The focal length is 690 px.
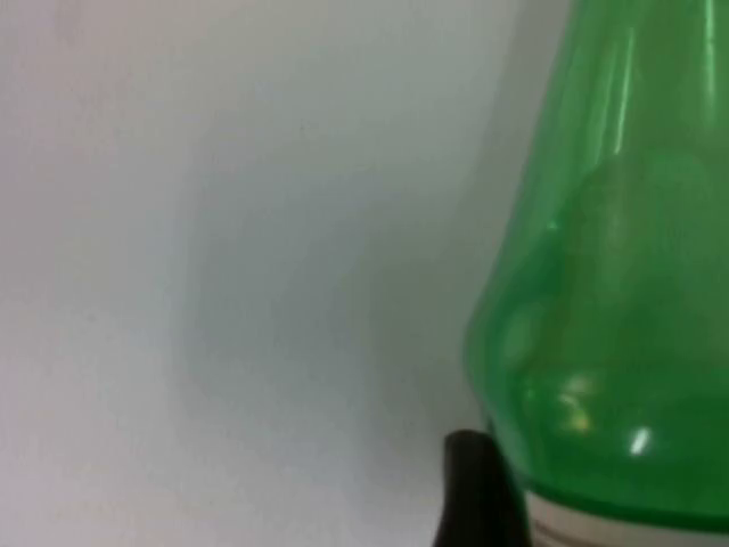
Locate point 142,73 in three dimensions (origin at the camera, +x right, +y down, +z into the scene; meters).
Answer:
(-0.040, -0.040, 0.126)

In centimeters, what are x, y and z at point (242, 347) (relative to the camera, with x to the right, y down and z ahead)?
(-2.3, 1.0, 13.0)

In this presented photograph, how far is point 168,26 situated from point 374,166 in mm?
44

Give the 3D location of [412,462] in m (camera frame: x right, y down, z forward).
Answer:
(0.009, 0.031, 0.129)

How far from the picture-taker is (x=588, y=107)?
0.118 m

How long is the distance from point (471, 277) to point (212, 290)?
48mm

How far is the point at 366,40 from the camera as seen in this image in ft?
0.398

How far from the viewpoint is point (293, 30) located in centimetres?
12.3

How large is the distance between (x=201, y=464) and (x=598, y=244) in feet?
0.275

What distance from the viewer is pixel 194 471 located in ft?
0.441

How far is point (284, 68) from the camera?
0.123m

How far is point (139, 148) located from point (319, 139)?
0.033 metres

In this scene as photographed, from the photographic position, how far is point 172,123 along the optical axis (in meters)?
0.127

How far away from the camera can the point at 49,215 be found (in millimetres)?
131

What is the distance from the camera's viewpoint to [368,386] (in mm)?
128

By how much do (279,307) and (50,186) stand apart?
0.159ft

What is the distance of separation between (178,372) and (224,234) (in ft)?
0.092

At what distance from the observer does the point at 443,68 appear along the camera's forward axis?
0.395 feet
